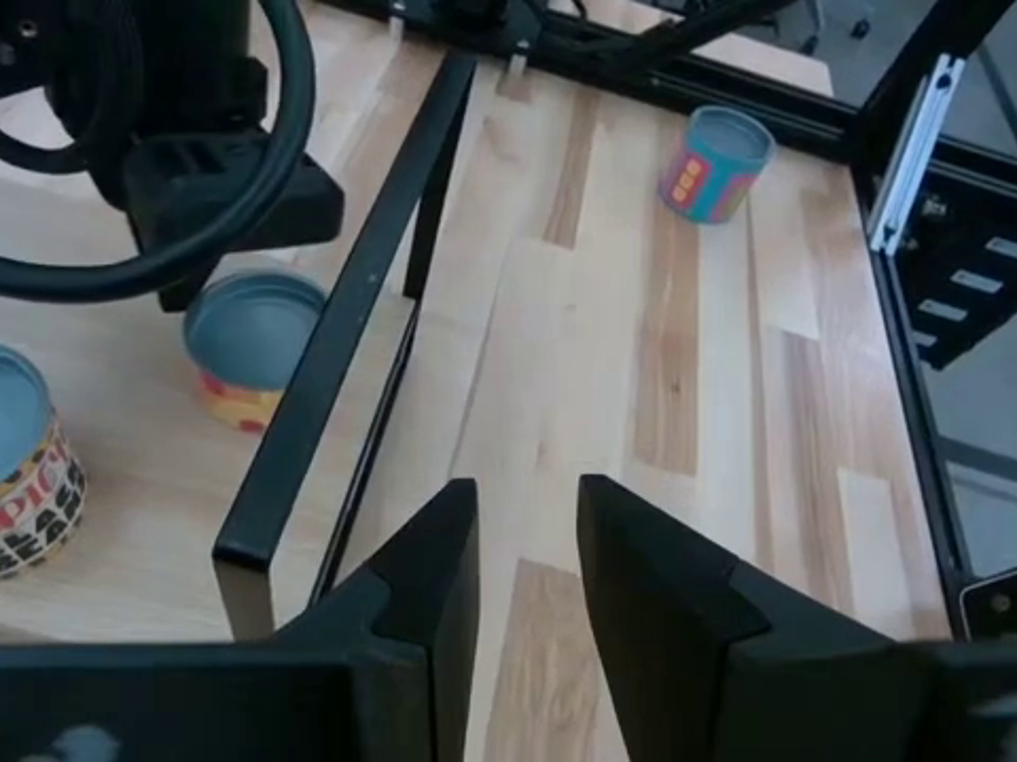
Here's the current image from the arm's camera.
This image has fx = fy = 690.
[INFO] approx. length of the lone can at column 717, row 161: 8.5 cm
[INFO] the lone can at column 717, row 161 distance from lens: 47.2 cm
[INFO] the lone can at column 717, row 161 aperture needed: 5.5 cm
